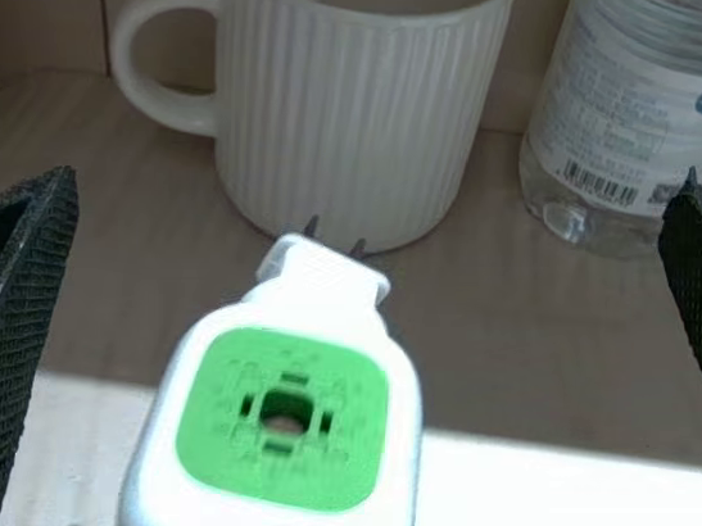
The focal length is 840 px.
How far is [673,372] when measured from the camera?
0.280 m

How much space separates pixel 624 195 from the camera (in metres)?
0.294

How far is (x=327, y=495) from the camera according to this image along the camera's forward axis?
140mm

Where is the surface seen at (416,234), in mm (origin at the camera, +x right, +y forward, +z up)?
(23, 302, 11)

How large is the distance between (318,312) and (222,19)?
0.130m

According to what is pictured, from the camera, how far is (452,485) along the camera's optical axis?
242 millimetres

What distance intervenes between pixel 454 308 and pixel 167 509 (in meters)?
0.167

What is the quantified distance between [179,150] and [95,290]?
0.247 feet

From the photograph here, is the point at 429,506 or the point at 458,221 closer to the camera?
the point at 429,506

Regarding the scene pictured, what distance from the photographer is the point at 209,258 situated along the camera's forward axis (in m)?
0.289

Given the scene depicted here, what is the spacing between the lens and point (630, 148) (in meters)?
0.281

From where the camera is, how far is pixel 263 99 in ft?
0.856

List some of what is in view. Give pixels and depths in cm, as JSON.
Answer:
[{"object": "barcode", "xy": [602, 184], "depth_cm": 29.4}, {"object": "mug", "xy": [354, 64], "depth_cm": 24.5}]

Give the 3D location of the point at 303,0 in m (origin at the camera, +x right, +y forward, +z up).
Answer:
(-0.014, 0.233, 0.075)

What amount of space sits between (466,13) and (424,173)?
6.1 cm

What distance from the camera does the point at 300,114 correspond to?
0.260 m
